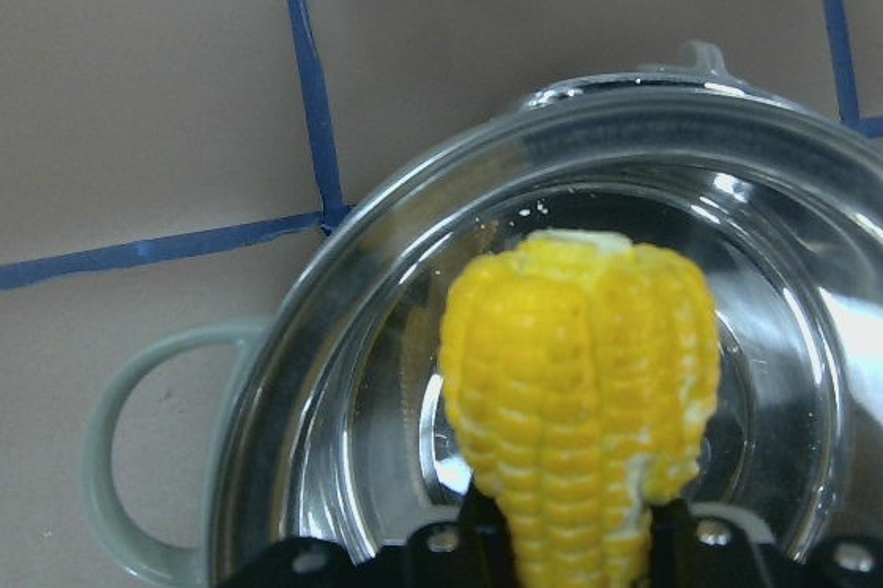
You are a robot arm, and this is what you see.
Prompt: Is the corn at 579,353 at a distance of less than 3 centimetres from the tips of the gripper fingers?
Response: No.

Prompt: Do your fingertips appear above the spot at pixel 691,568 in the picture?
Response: Yes.

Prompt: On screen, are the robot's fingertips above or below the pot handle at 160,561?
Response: Above.

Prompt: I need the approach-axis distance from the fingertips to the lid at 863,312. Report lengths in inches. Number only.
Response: 3.5

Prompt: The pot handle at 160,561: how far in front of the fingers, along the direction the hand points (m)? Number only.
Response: 0.024

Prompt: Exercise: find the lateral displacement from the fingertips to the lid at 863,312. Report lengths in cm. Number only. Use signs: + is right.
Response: +10.7

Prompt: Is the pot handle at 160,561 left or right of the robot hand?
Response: left

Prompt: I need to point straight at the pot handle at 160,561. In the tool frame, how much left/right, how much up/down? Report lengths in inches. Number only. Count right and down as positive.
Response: [-4.1, +1.4]

